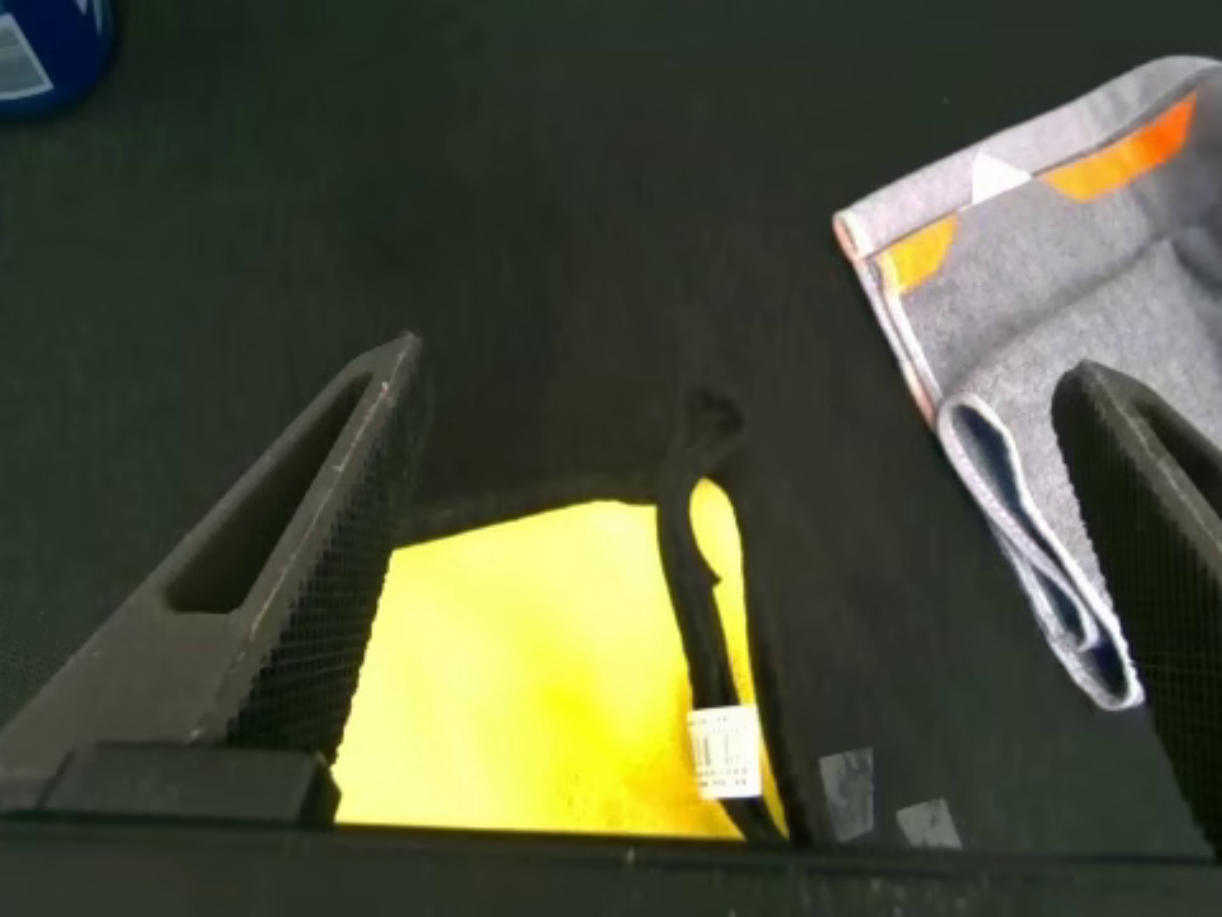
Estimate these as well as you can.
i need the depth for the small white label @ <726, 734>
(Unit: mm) Around 225 millimeters.
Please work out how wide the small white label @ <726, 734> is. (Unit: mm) About 18 millimeters.
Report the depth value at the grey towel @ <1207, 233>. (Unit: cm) Approximately 37.7 centimeters.
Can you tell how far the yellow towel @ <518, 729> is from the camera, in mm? I'd say 226 millimeters.
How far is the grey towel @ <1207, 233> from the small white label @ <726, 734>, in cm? Roughly 33.3 centimeters.
